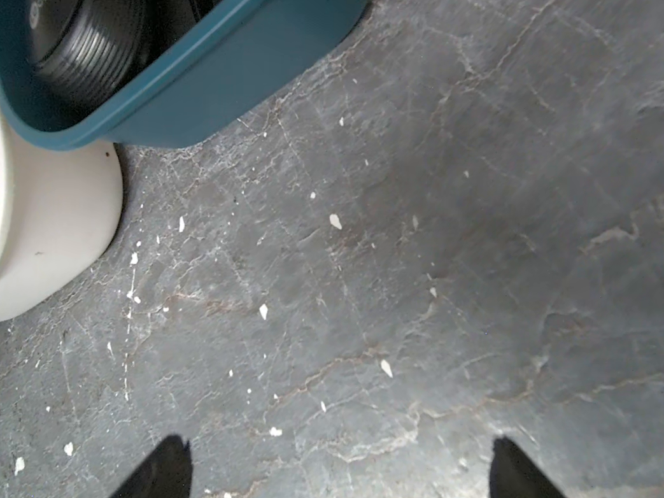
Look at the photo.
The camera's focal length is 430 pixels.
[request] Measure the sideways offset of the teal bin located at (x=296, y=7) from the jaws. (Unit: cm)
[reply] Left: 1.6 centimetres.
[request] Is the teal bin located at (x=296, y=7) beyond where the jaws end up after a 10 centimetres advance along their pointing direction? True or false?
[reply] False.
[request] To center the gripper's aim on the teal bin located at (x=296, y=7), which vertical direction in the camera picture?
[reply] Up.
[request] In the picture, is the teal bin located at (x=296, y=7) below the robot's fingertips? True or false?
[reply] False.
